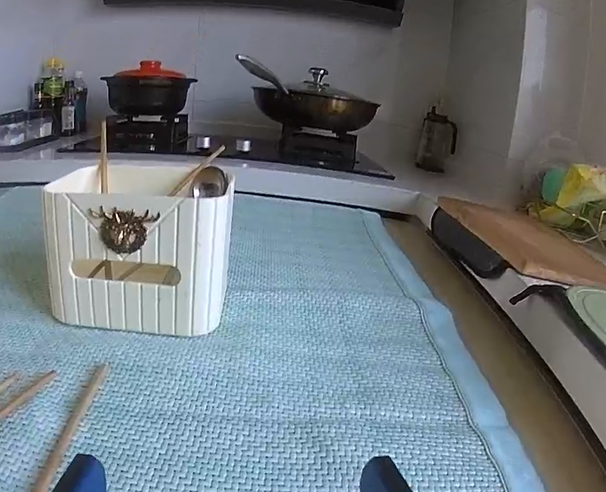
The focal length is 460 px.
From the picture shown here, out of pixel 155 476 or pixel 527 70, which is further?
pixel 527 70

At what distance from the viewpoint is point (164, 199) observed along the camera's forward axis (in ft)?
1.11

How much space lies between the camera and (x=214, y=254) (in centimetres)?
36.7

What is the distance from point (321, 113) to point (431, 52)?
594 mm

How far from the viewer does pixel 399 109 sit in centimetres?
140.0

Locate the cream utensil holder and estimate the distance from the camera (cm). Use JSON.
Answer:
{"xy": [139, 271], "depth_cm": 35.6}

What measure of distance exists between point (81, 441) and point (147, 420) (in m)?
0.05

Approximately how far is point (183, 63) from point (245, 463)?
1324 mm

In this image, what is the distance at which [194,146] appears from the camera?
1.07m

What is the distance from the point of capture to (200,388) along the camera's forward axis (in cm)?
31.8

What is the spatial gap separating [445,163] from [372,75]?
35.2 cm

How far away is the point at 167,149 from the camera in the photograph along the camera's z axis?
981 mm

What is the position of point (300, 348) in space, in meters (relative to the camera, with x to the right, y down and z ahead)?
(-0.001, 0.090, 0.395)

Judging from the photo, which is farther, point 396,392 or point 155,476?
point 396,392

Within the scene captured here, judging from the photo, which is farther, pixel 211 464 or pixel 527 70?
pixel 527 70

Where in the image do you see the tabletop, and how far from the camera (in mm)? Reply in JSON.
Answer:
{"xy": [483, 359], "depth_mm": 428}

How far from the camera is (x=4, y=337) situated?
0.33 metres

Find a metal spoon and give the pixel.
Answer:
(211, 187)

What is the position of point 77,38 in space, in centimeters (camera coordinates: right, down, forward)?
(-68.6, -71.9, 124.6)

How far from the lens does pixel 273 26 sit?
1302 mm
